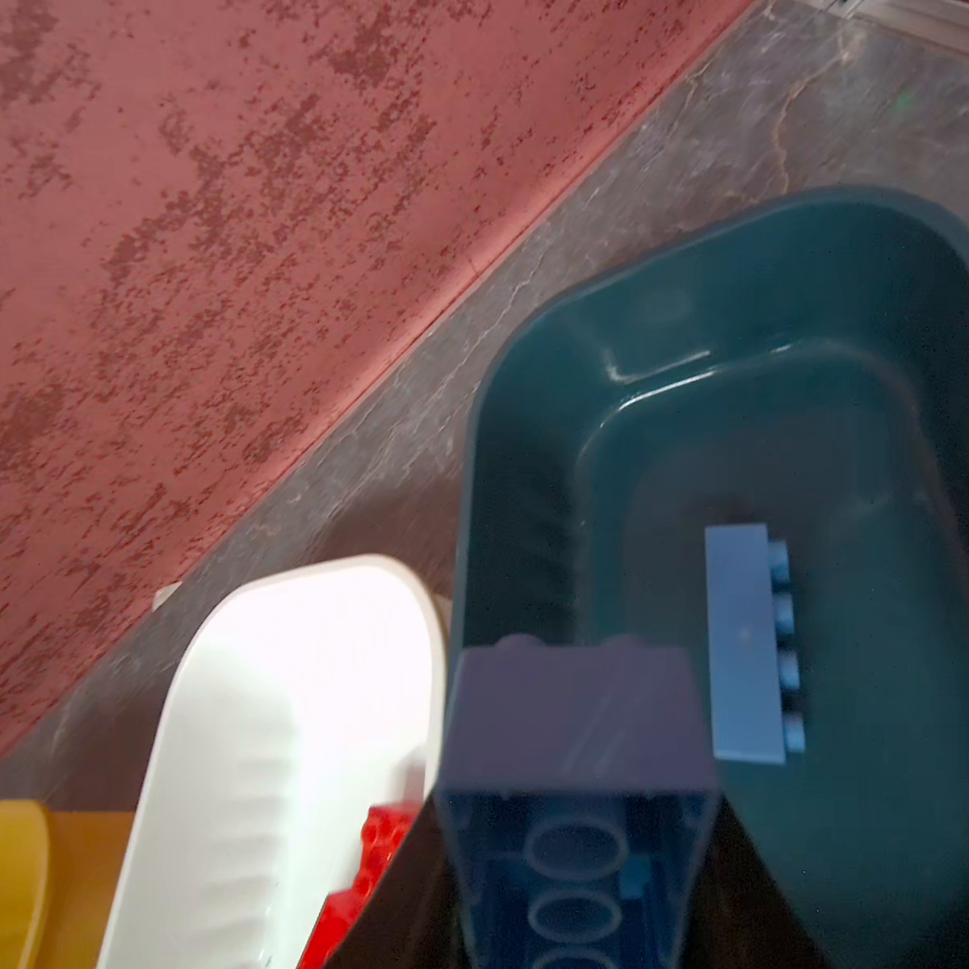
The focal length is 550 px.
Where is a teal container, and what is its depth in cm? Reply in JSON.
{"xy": [796, 375], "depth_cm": 21.0}
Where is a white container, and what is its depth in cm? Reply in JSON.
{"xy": [301, 724], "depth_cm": 28.1}
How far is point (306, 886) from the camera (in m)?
0.25
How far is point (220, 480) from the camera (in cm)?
39.8
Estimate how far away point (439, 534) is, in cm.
28.8
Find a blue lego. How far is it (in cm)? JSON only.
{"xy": [753, 671], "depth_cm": 15.7}
